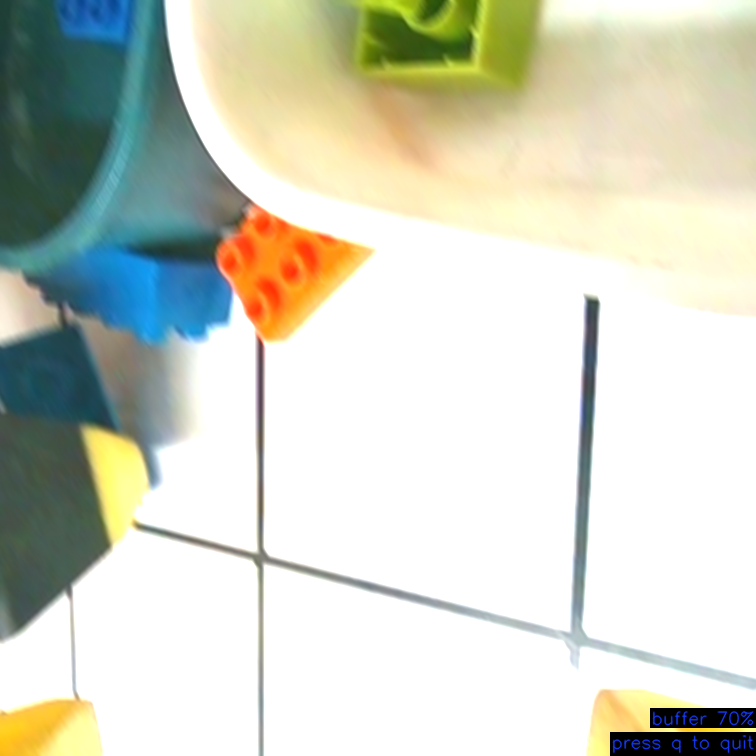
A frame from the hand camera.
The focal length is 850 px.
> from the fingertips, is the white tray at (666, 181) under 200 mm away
yes
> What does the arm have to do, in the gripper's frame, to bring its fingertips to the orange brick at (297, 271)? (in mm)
left: 9 mm, up: 8 mm and forward: 150 mm
